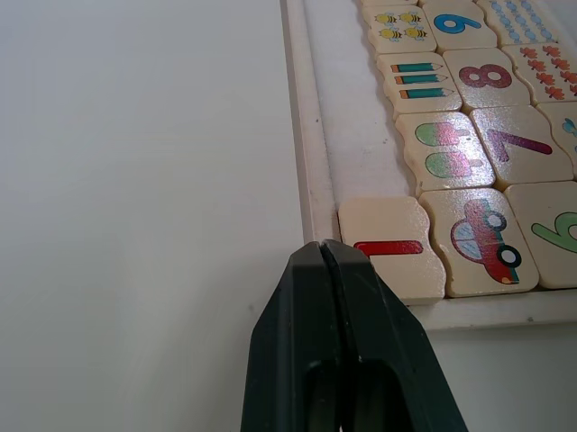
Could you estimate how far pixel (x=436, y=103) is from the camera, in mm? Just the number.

141

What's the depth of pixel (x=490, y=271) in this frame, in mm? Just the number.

106

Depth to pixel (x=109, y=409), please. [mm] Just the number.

93

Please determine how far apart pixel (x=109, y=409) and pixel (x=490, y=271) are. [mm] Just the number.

114

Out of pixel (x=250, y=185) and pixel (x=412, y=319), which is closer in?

pixel (x=412, y=319)

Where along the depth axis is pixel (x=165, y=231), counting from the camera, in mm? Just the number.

119

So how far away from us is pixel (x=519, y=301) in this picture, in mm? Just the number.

104

